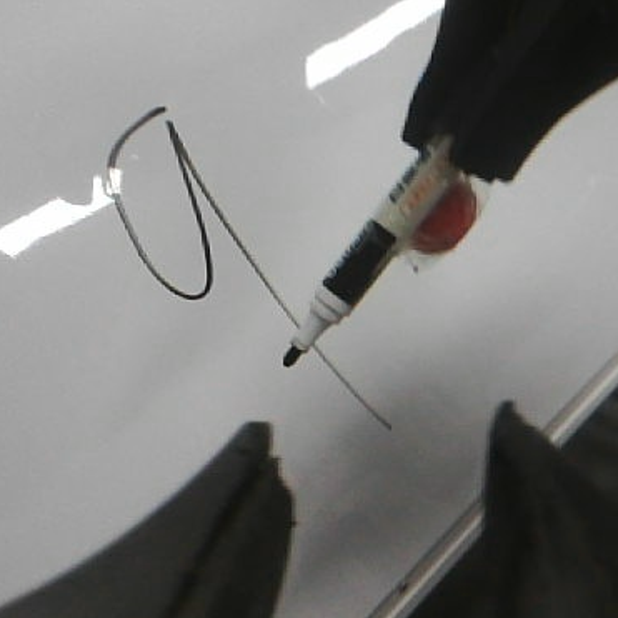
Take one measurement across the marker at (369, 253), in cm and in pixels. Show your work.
Physical size: about 1.4 cm
Opposite edges: (353, 240), (385, 266)
Size in pixels = sqrt((385 - 353)^2 + (266 - 240)^2) = 41 px
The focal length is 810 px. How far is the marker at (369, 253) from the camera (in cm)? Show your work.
Distance from the camera = focal length * physical size / size in pixels = 810 * 1.4 / 41 = 27.7 cm
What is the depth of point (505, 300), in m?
0.505
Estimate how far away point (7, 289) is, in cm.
36.7
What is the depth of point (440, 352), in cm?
47.8
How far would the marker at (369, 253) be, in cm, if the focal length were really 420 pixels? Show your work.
Distance from the camera = focal length * physical size / size in pixels = 420 * 1.4 / 41 = 14.3 cm
